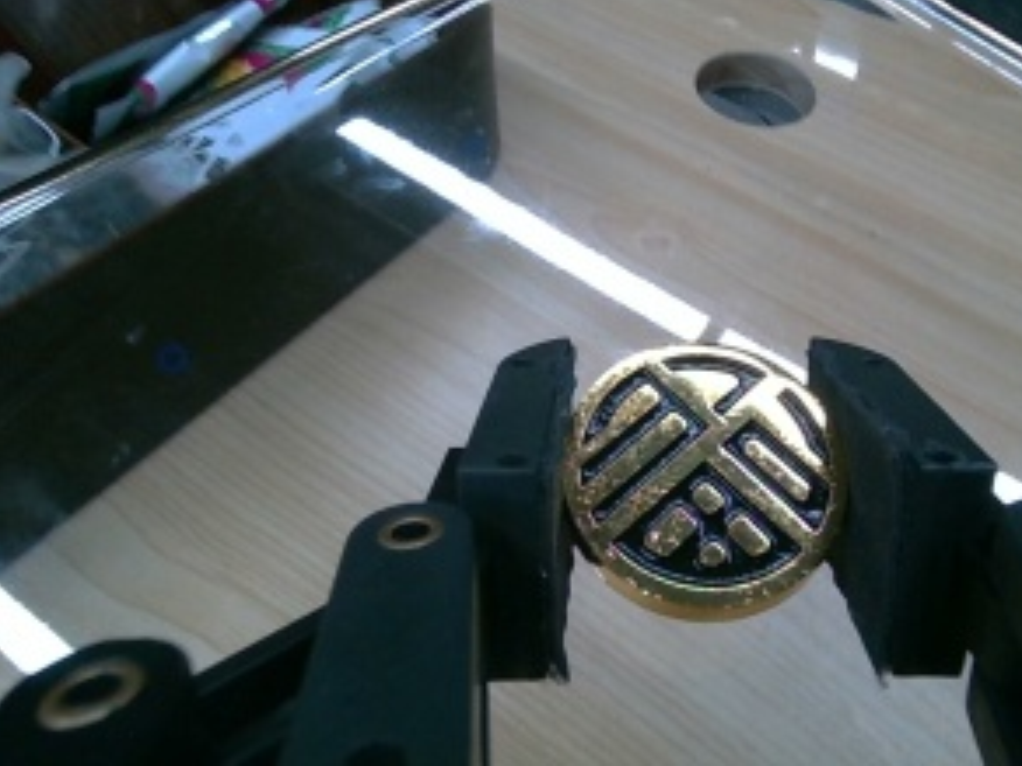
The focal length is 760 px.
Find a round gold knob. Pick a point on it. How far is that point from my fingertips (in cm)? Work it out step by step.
Where the fingertips would meet: pixel (685, 390), depth ≈ 11.2 cm
Round gold knob: pixel (701, 484), depth ≈ 8.5 cm
Forward = object depth − fingertip depth = 8.5 − 11.2 = -2.7 cm
Right of the fingertips ≈ 0.0 cm
Down from the fingertips ≈ 0.9 cm
Total distance = √(forward² + right² + down²) = √((-2.7)² + 0.0² + 0.9²) = 2.8 cm
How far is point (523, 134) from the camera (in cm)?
28.6
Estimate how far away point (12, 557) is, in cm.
18.1
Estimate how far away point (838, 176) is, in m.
0.285
